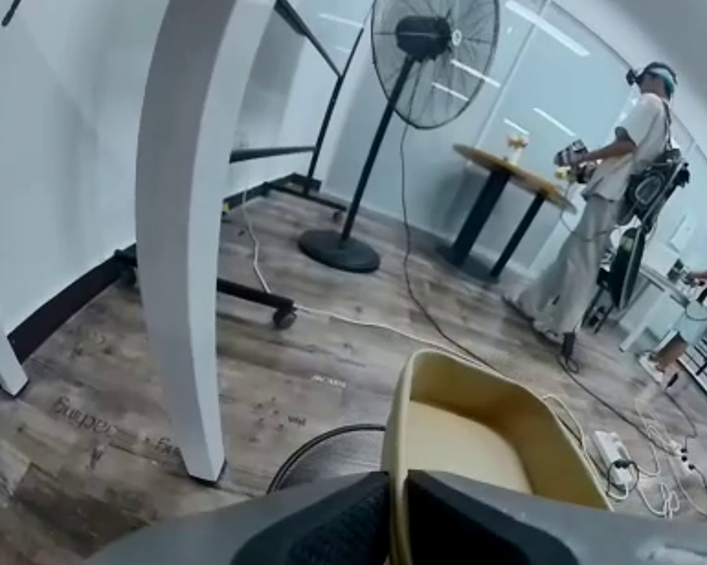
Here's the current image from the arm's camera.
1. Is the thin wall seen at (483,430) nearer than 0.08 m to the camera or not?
no
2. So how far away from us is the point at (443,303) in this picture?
about 1.30 m
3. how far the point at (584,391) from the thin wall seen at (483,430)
about 1.36 m
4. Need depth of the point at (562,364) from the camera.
about 1.15 m
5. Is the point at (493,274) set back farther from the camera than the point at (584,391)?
yes
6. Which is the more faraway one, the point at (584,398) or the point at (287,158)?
the point at (287,158)
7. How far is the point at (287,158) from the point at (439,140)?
about 1.27 m
